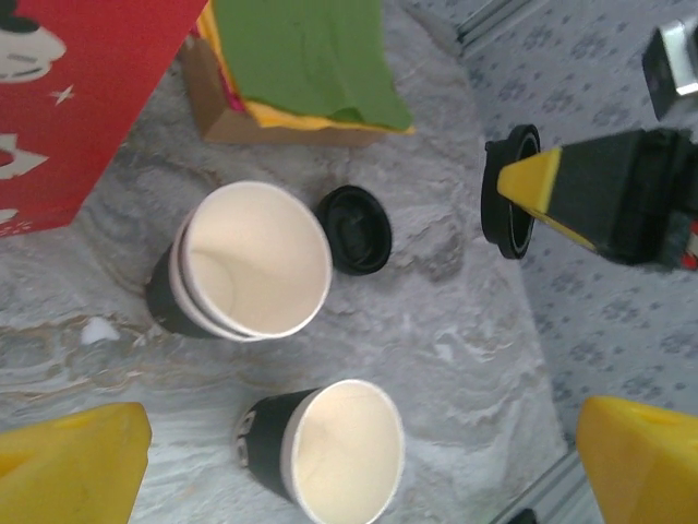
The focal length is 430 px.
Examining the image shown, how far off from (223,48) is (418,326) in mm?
338

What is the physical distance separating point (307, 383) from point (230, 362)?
74 millimetres

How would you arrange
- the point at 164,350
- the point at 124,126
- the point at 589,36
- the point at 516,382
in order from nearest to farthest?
the point at 124,126 < the point at 164,350 < the point at 516,382 < the point at 589,36

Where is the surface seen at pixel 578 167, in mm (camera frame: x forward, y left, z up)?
(215, -113, 48)

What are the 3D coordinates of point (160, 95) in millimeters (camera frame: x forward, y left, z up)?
(355, 162, 140)

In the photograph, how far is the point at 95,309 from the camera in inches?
11.35

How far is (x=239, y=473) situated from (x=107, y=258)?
0.187 metres

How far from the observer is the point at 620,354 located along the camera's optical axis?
25.53 inches

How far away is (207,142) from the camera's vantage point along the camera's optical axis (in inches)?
14.70

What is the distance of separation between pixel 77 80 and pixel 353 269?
0.294m

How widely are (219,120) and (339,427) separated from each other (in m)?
0.258

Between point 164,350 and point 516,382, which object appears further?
point 516,382

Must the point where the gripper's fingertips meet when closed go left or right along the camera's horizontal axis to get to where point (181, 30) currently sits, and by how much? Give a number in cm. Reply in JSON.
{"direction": "left", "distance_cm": 5.6}

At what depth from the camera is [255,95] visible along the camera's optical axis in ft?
1.082

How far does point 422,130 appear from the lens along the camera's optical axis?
23.33 inches

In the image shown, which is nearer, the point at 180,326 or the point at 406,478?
the point at 180,326

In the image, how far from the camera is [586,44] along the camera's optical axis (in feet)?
2.150

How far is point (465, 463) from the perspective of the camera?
0.489 m

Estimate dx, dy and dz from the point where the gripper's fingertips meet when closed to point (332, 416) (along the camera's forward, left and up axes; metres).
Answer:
(0.227, 0.018, -0.080)

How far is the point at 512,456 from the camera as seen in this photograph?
1.800 ft

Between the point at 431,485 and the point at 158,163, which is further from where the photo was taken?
the point at 431,485

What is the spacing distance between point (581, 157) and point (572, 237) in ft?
0.137

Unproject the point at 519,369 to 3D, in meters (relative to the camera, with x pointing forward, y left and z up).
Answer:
(0.607, -0.235, -0.152)

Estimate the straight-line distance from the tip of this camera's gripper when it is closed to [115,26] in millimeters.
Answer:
129

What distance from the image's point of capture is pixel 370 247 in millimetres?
444

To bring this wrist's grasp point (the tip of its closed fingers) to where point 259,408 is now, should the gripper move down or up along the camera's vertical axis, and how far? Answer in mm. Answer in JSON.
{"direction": "down", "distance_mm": 73}

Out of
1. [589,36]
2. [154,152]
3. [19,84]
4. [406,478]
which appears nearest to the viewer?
[19,84]
